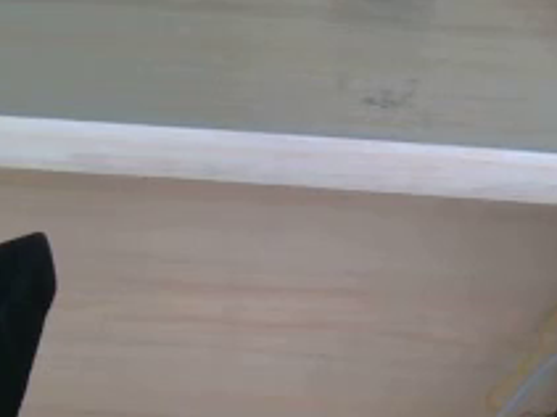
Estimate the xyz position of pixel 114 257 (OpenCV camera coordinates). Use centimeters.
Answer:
(-15.1, 4.9, 83.3)

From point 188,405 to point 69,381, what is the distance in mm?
130

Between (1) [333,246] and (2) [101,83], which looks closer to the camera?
(2) [101,83]

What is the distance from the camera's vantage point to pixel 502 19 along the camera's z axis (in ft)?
1.168

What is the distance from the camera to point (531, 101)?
0.943ft

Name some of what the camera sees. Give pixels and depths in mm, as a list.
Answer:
- pale wood-grain table [11,43]: 308 mm

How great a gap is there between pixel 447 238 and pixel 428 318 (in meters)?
0.095

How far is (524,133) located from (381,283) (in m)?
0.574

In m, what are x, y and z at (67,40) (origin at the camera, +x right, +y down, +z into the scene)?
(-0.072, -0.058, 0.314)

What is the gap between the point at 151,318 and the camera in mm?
871

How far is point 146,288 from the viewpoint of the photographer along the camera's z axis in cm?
85.1

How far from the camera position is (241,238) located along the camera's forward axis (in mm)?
814

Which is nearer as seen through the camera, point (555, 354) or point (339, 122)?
point (339, 122)

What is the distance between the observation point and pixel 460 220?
31.04 inches

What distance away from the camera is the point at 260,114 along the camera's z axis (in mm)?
268

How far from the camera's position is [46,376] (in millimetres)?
929

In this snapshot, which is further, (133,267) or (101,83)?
(133,267)

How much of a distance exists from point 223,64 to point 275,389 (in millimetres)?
657
